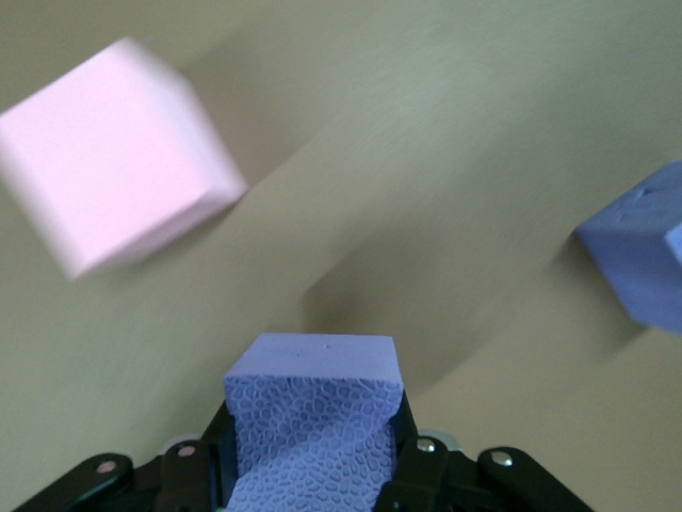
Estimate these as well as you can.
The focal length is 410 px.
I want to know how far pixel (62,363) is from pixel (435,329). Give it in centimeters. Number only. 20.6
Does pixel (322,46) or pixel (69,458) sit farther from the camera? pixel (69,458)
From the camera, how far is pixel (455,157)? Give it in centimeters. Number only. 21.0
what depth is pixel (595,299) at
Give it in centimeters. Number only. 22.1
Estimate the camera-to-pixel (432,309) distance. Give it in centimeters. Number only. 22.1
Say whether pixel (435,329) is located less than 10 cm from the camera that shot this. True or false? False.
